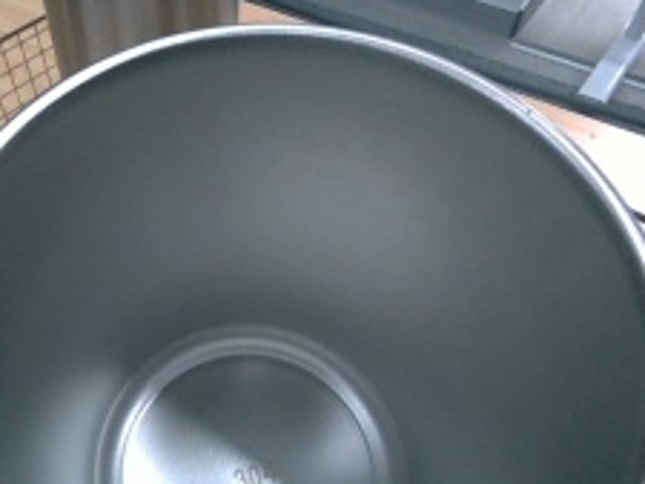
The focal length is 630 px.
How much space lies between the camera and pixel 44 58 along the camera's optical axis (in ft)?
1.544

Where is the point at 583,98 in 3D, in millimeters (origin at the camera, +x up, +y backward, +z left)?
(346, -1619, -615)

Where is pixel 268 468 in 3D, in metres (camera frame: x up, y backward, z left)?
(-0.038, -0.105, 0.009)

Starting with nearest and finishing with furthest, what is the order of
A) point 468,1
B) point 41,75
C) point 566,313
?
1. point 566,313
2. point 41,75
3. point 468,1

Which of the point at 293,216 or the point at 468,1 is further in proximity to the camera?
the point at 468,1

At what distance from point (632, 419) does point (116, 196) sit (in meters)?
0.069

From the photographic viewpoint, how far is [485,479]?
0.091m

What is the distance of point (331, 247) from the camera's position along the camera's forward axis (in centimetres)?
10.3

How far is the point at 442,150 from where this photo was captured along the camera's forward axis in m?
0.091

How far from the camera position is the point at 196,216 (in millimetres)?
98

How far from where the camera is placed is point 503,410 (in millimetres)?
91

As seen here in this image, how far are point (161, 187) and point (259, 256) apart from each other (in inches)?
0.88

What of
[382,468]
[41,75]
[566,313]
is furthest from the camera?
[41,75]

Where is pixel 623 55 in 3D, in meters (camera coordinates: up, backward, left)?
(0.475, -1.727, -0.751)

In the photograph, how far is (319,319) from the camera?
11.4cm

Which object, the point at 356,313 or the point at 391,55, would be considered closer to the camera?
the point at 391,55

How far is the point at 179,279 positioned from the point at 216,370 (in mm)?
22

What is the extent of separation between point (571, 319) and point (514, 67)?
1778 millimetres

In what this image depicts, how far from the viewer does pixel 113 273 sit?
0.306 feet

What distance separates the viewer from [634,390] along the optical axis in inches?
2.89

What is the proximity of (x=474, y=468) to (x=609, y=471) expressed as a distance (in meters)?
0.024

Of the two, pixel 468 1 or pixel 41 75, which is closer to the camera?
pixel 41 75
